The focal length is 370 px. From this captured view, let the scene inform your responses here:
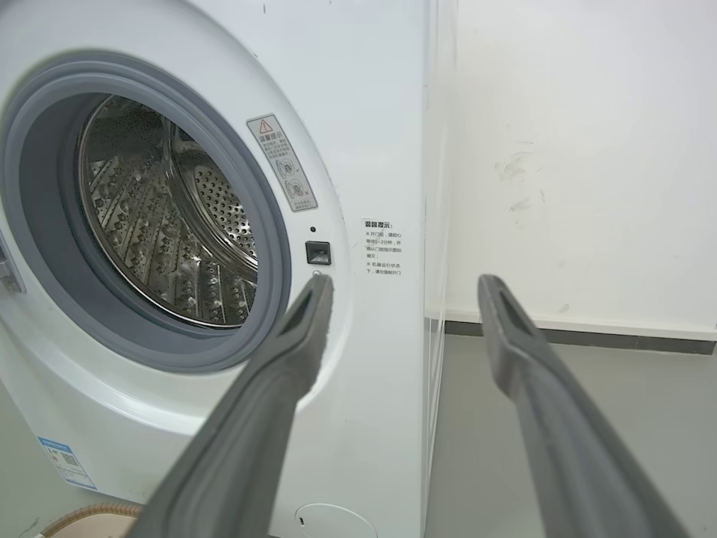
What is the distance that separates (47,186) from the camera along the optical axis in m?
0.45

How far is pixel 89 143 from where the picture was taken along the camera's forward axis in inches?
18.97

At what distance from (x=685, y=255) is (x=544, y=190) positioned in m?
0.36

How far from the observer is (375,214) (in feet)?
0.95

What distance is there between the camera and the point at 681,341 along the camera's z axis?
2.691 ft

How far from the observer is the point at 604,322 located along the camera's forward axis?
34.10 inches

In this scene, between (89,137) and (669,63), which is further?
(669,63)

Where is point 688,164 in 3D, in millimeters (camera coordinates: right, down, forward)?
(689, -219, 683)

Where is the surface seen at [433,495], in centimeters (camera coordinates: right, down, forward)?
(12.6, 38.2, 61.0)

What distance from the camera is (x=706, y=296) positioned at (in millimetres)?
768

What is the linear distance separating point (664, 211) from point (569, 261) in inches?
8.78

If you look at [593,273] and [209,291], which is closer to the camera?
[209,291]

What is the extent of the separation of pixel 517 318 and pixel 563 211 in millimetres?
840

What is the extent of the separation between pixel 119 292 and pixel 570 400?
0.59 m

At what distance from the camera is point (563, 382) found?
73mm

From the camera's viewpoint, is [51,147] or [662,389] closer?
[51,147]

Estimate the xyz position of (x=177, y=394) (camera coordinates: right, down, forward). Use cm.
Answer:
(-22.9, 16.0, 49.3)

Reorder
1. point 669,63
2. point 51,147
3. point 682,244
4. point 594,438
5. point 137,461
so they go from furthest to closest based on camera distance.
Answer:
point 682,244, point 669,63, point 137,461, point 51,147, point 594,438

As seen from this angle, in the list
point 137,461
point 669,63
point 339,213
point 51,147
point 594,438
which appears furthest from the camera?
point 669,63

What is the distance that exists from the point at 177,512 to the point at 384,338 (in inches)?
11.33

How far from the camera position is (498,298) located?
3.83 inches

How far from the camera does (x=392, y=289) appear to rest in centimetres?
31.5

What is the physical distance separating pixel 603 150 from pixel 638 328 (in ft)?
1.48
